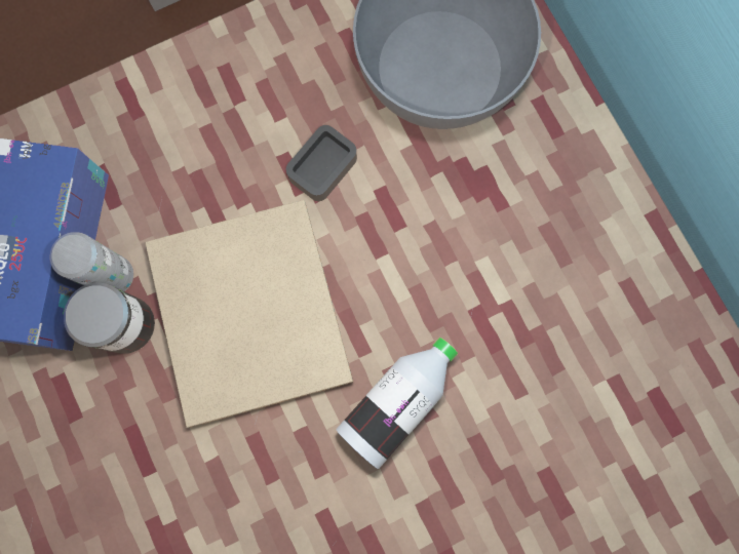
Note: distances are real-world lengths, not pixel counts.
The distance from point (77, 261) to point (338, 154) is 35.4 cm.
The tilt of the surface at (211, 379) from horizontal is 0°.
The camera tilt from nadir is 10°.
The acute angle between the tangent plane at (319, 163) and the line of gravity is 90°.
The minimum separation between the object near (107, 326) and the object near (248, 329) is 1.5 cm.
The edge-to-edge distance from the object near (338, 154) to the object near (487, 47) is 6.3 cm.
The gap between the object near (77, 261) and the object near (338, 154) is 23.4 cm.
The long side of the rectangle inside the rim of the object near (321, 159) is 7.0 cm.
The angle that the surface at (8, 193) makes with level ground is 0°.
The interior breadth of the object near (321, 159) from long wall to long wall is 4.4 cm.
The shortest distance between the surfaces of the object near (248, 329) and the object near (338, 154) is 1.2 cm.
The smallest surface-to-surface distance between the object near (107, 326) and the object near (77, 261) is 0.4 cm.
